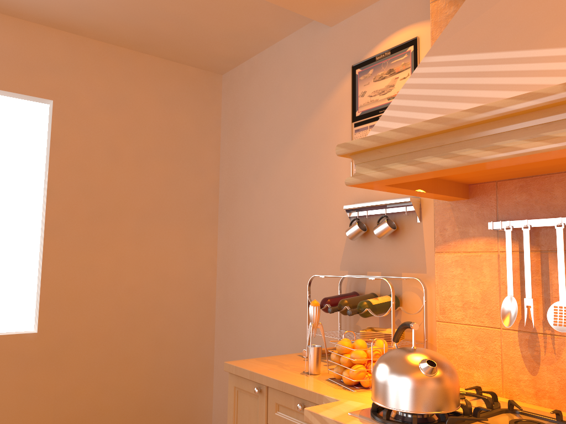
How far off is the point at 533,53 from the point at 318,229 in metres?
1.59

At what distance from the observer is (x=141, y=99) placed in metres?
3.25

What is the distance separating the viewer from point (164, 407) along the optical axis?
10.4 ft

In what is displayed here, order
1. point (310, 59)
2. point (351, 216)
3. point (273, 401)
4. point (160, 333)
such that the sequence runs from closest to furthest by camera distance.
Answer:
point (273, 401)
point (351, 216)
point (310, 59)
point (160, 333)

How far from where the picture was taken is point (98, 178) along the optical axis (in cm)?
305

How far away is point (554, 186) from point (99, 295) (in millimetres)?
2523

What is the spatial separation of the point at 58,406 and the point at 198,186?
1.60 m

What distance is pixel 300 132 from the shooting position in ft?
9.30

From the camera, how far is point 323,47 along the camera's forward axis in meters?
2.73

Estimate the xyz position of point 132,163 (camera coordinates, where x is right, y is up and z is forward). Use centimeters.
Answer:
(-98, 31, 318)

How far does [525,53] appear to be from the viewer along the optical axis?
120 centimetres

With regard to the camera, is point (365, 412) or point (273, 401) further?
point (273, 401)

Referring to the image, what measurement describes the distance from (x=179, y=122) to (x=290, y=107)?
2.95 feet

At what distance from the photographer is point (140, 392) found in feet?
10.2

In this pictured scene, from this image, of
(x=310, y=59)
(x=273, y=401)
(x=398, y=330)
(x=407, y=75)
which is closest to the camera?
(x=398, y=330)

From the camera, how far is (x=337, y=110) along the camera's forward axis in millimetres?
2593

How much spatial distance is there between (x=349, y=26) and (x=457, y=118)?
158cm

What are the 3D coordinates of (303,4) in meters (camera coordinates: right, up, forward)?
(0.10, 1.04, 2.46)

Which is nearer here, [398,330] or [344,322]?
[398,330]

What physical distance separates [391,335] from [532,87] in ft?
3.67

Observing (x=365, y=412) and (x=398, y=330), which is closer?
(x=365, y=412)

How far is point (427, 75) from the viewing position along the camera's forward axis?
146 centimetres

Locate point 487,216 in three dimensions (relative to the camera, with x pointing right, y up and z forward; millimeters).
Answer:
(710, -14, 1701)
